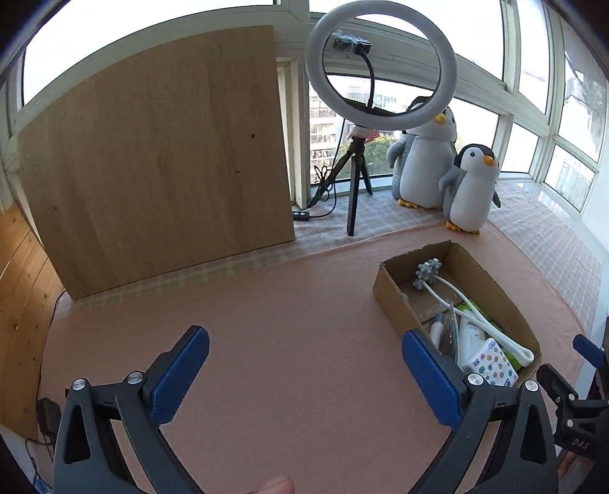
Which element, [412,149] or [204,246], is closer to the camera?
[204,246]

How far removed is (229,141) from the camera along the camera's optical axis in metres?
0.32

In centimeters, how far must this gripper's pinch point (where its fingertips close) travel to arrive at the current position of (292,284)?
25.7

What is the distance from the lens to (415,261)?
0.34 m

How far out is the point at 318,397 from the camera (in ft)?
0.82

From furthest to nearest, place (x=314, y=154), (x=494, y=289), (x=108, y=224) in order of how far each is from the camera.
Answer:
1. (x=314, y=154)
2. (x=108, y=224)
3. (x=494, y=289)

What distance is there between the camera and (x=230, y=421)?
8.83 inches

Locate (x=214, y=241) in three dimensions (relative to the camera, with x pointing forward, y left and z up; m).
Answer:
(0.412, 0.168, 0.031)

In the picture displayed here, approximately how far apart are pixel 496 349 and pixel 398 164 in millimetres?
455

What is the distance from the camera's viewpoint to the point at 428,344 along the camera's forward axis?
0.278 feet

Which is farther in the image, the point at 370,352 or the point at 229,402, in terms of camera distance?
the point at 370,352

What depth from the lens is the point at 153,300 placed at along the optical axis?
36.1 cm

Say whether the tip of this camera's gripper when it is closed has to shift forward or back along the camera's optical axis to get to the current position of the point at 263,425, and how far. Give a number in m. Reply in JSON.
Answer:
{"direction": "forward", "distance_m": 0.093}

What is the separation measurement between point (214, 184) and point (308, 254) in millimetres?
211

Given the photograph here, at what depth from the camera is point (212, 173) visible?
1.128ft

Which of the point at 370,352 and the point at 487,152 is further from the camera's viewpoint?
the point at 487,152

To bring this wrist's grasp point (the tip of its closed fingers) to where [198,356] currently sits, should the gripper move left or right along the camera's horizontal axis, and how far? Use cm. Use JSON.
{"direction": "left", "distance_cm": 4.7}

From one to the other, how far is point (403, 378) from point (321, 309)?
0.16 m

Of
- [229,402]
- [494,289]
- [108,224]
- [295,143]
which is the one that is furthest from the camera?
[295,143]

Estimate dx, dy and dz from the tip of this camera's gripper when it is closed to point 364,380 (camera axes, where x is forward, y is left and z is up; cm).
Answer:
(13.2, -7.5, -12.2)

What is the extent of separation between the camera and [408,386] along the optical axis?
9.81 inches

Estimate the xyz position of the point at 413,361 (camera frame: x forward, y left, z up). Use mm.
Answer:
(90, -49, -47)

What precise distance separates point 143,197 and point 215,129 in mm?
166

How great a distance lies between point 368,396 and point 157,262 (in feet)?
1.40

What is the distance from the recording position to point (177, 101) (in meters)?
0.26

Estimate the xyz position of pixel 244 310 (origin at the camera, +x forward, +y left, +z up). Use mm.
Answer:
(349, 95, -82)

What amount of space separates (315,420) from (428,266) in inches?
10.58
